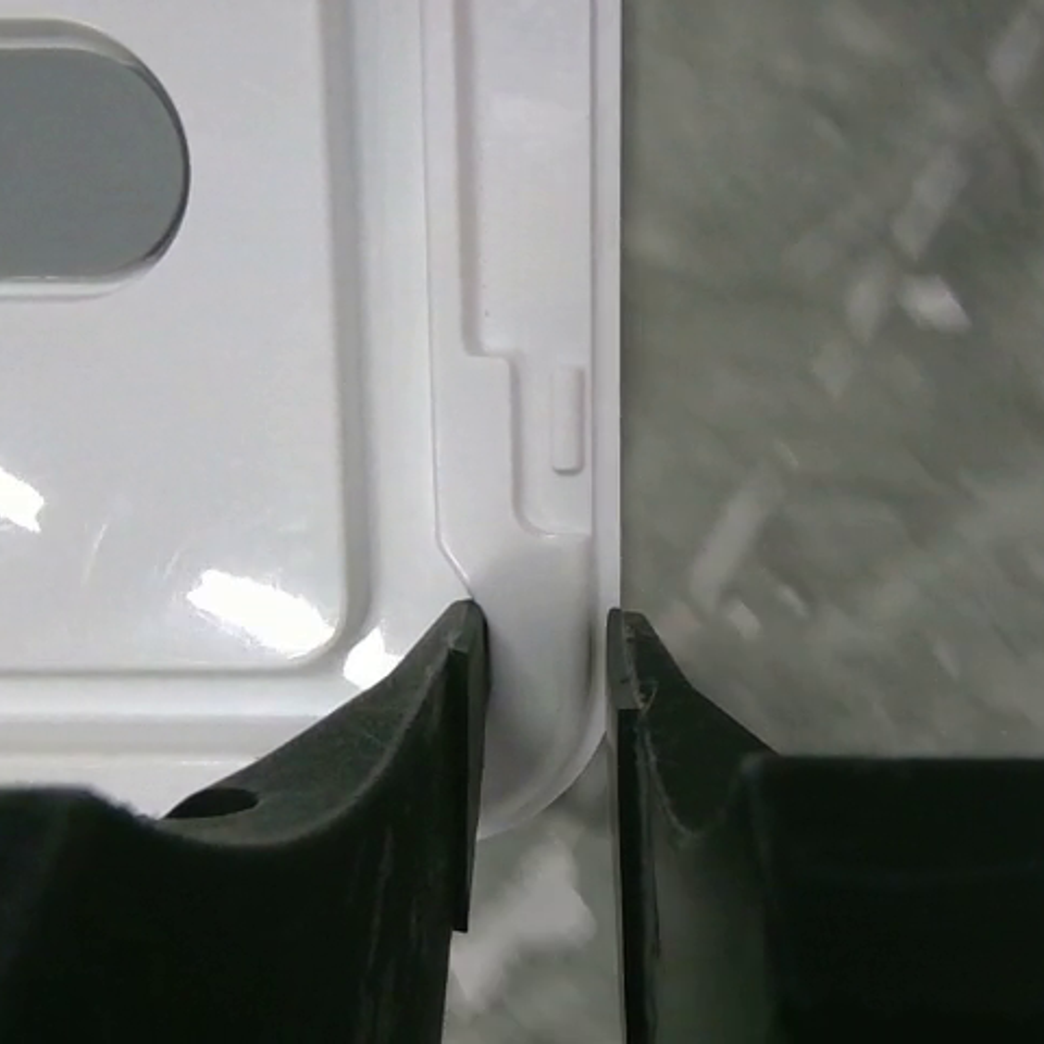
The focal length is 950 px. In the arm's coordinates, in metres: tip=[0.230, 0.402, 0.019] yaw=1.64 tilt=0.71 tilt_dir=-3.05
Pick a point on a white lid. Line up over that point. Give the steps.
White lid: pixel (94, 468)
Where the gripper would land: (556, 618)
Gap right in the picture ≈ -0.077 m
Gap up in the picture ≈ 0.025 m
Picture right, in the arm's axes = (cos(yaw), sin(yaw)) = (cos(1.64), sin(1.64)) = (-0.069, 0.998)
Picture up, in the arm's axes = (-sin(yaw), cos(yaw)) = (-0.998, -0.069)
Move = gap right × picture right + gap up × picture up = -0.077 × (-0.069, 0.998) + 0.025 × (-0.998, -0.069) = (-0.020, -0.079) m
New position = tip + move = (0.230, 0.402) + (-0.020, -0.079) = (0.210, 0.323) m
Distance to move = √((-0.020)² + (-0.079)²) = 0.081 m
Lined up before the move (within 0.02 m)? 0.081 ≥ 0.02, so no
